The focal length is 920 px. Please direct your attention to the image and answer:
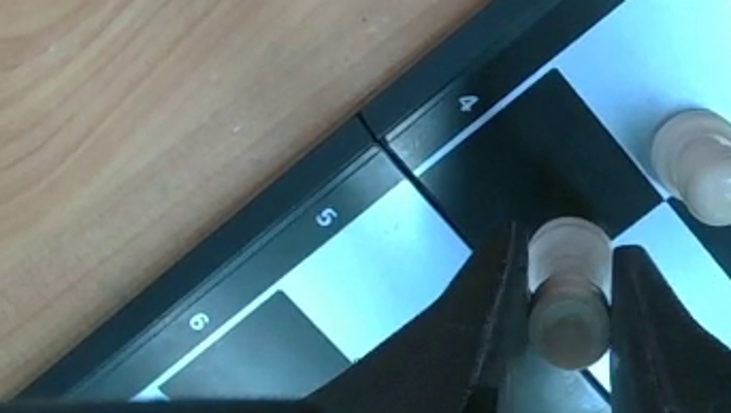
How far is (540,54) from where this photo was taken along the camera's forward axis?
6.10 inches

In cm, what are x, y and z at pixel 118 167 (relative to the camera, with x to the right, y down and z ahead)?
(-4.6, -0.8, 19.2)

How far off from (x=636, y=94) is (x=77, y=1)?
0.343 ft

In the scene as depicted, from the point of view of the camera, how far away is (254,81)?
182 millimetres

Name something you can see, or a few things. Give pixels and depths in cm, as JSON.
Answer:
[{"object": "cream pawn", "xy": [565, 258], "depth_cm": 14.6}]

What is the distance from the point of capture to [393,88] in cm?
16.3

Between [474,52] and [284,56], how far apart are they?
0.132 ft

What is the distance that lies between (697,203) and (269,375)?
89mm

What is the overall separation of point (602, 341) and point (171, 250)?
0.098 m

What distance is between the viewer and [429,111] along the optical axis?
0.162m

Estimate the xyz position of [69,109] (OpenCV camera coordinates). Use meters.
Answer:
(-0.055, -0.019, 0.190)

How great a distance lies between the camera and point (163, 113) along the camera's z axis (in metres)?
0.187

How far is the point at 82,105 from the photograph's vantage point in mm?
189

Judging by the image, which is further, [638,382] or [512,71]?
[512,71]

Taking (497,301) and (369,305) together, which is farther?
(369,305)

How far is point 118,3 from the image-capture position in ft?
0.596

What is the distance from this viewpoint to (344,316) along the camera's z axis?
0.177 metres

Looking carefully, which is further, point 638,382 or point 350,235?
point 350,235
